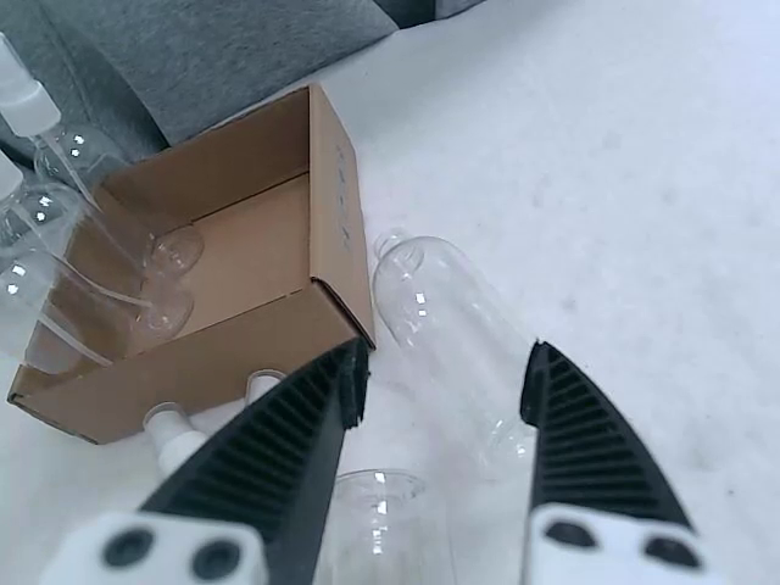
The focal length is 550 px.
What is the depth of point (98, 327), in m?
0.293
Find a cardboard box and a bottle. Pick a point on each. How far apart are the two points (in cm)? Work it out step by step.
Cardboard box: at (266, 183), depth ≈ 35.3 cm
Bottle: at (447, 322), depth ≈ 24.3 cm
Offset across the image ≈ 13.6 cm
Depth offset = 35.3 - 24.3 = 11.0 cm
Distance = √(offset across the image² + depth offset²) = √(13.6² + 11.0²) = 17.5 cm
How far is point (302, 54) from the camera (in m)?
0.407
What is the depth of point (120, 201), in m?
0.339
